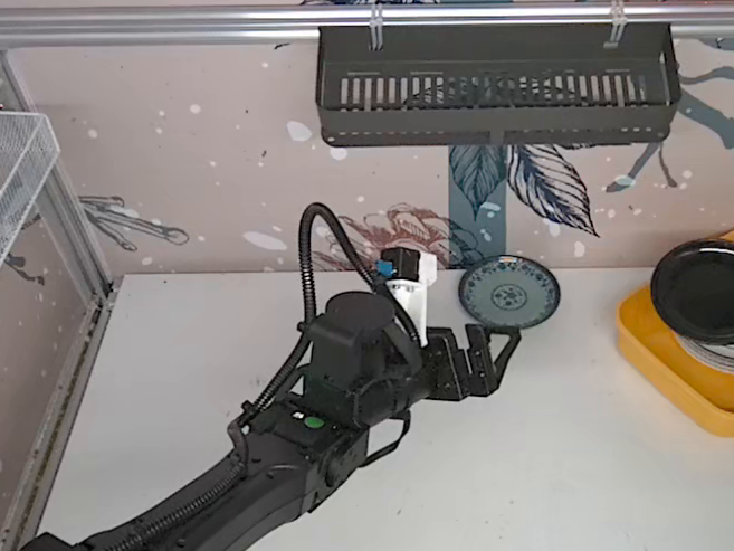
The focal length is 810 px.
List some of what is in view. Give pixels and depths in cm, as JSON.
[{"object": "black hanging wire basket", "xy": [406, 91], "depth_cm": 107.6}]
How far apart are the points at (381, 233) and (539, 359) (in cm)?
30.8
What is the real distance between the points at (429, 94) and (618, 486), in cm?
56.4
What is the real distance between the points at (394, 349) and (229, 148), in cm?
57.5
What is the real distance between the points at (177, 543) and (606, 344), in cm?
77.0
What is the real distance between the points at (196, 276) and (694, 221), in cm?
75.3
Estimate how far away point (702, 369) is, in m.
1.097
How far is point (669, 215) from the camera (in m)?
1.192
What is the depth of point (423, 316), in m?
1.172
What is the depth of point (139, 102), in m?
1.047
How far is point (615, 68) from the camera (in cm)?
95.6
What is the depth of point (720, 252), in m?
1.013
